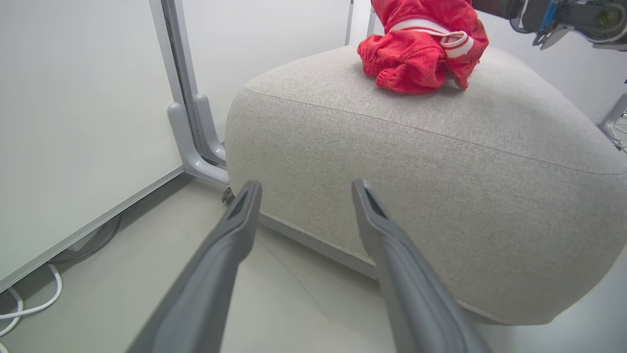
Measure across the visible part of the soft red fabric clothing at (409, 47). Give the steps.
Physical span ~ 16.1 cm
Edge pixels: (357, 47), (486, 47)
Apparent span = 486 - 357 = 129 px
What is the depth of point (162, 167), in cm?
57.9
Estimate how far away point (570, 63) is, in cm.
94.2
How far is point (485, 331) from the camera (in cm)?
38.7
